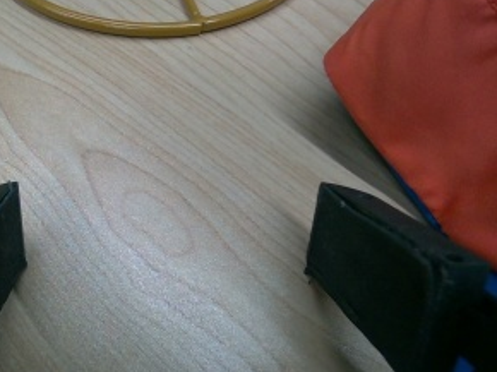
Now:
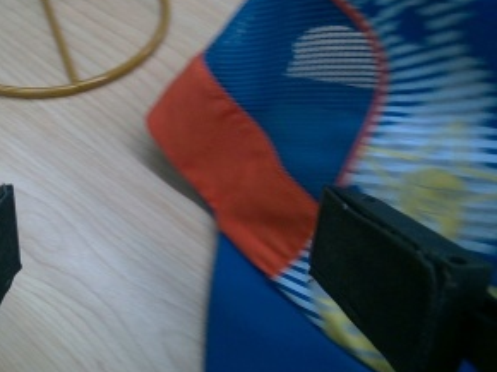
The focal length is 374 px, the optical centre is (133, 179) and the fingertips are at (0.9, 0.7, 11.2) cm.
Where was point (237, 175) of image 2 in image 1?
[491, 157]
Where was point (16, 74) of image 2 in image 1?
[115, 7]
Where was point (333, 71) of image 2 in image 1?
out of view
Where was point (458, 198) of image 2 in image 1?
out of view
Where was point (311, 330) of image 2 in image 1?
out of view
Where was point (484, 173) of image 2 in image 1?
out of view
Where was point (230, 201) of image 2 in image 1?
[472, 199]
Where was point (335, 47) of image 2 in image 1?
out of view
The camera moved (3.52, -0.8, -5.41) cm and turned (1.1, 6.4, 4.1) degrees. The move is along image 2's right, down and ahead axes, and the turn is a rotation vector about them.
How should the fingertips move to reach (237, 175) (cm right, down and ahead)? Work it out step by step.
Same point in image 1: (491, 157)
Lens distortion: small
Without the rotation = (491, 157) rotated by (-1.1, -6.4, -4.1) degrees = (416, 144)
Shift in x = 416 - 237 = 179 px
Pixels from centre = 416 - 133 = 283 px
Depth = (focal length * move right - pixels from centre * move ahead) / shift = (374 * 3.52 - 283 * (-5.41)) / 179 = (1316.48 - (-1531.03)) / 179 = 2847.51 / 179 = 15.9 cm
Right of the camera = (x - centre x) * depth / focal length = (237 - 133) * 15.9 / 374 = 4.4 cm
Down from the camera = (y - centre y) * depth / focal length = (175 - 179) * 15.9 / 374 = -0.2 cm
From the fingertips = (right, down, depth) - fingertips = (4.4, -0.2, 15.9) - (0.9, 0.7, 11.2) = (3.5, -0.9, 4.7) cm
Between the fingers? no
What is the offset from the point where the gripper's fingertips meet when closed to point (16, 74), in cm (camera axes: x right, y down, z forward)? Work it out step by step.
Same point in image 1: (115, 7)
Lens distortion: small
Without the rotation = (115, 7) rotated by (-1.1, -6.4, -4.1) degrees = (61, 17)
Shift in y = 17 - 74 = -57 px
Pixels from centre = 17 - 179 = -162 px
Depth = (focal length * move down - pixels from centre * move ahead) / shift = (374 * (-0.8) - (-162) * (-5.41)) / (-57) = (-299.2 - 876.42) / (-57) = -1175.62 / (-57) = 20.6 cm
Right of the camera = (x - centre x) * depth / focal length = (16 - 133) * 20.6 / 374 = -6.4 cm
Down from the camera = (y - centre y) * depth / focal length = (74 - 179) * 20.6 / 374 = -5.8 cm
From the fingertips = (right, down, depth) - fingertips = (-6.4, -5.8, 20.6) - (0.9, 0.7, 11.2) = (-7.3, -6.5, 9.4) cm
Between the fingers? no
